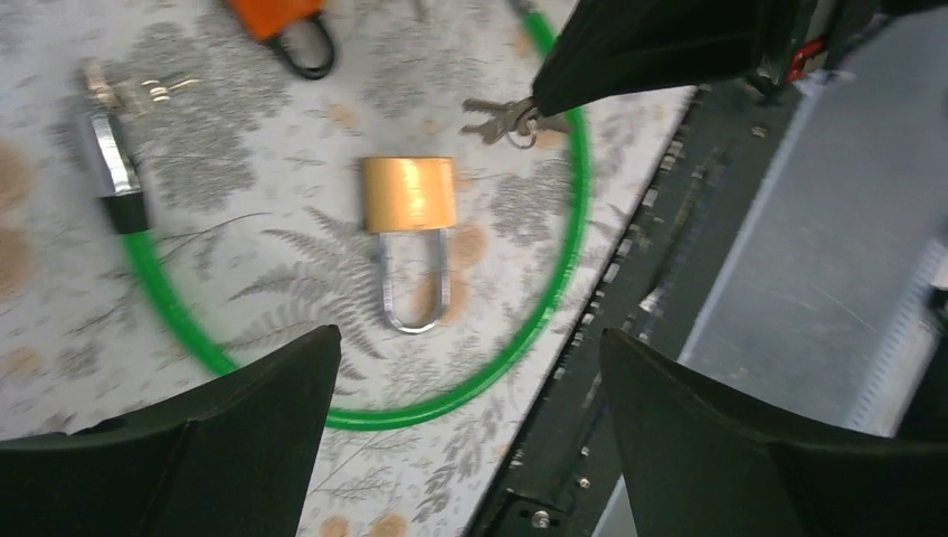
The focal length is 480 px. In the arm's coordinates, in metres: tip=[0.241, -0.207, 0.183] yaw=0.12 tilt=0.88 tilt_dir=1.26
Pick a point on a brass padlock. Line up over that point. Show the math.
Brass padlock: pixel (406, 184)
Spot straight below the gripper: (349, 278)
Gap right in the image ≈ 0.031 m
Gap up in the image ≈ 0.059 m
Image right, in the arm's axes = (cos(yaw), sin(yaw)) = (cos(0.12), sin(0.12)) = (0.993, 0.120)
Image up, in the arm's axes = (-sin(yaw), cos(yaw)) = (-0.120, 0.993)
Move = gap right × image right + gap up × image up = 0.031 × (0.993, 0.120) + 0.059 × (-0.120, 0.993) = (0.024, 0.062) m
Target = tip + move = (0.241, -0.207) + (0.024, 0.062) = (0.265, -0.145) m
Distance to move = √(0.024² + 0.062²) = 0.066 m
Lined up before the move (within 0.02 m)? 0.066 ≥ 0.02, so no
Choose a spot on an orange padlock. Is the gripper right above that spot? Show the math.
Orange padlock: pixel (284, 25)
Spot straight below the gripper: (349, 278)
Gap right in the image ≈ -0.036 m
Gap up in the image ≈ 0.138 m
Image right, in the arm's axes = (cos(yaw), sin(yaw)) = (cos(0.12), sin(0.12)) = (0.993, 0.120)
Image up, in the arm's axes = (-sin(yaw), cos(yaw)) = (-0.120, 0.993)
Move = gap right × image right + gap up × image up = -0.036 × (0.993, 0.120) + 0.138 × (-0.120, 0.993) = (-0.052, 0.133) m
Target = tip + move = (0.241, -0.207) + (-0.052, 0.133) = (0.189, -0.074) m
Distance to move = √((-0.052)² + 0.133²) = 0.143 m
Lined up (within 0.02 m)? 0.143 ≥ 0.02, so no
